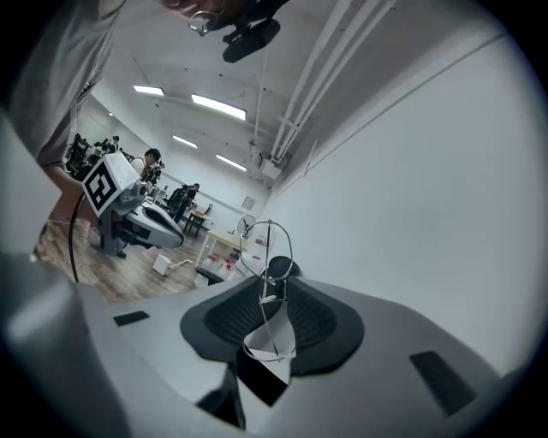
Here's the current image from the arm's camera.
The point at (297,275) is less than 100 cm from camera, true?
Yes

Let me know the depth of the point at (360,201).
Roughly 51.5 cm

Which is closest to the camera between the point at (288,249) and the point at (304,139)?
The point at (288,249)

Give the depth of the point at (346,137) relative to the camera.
Roughly 86.7 cm

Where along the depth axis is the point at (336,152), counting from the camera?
Roughly 96.5 cm

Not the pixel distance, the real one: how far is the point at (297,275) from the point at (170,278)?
Roughly 200.7 cm

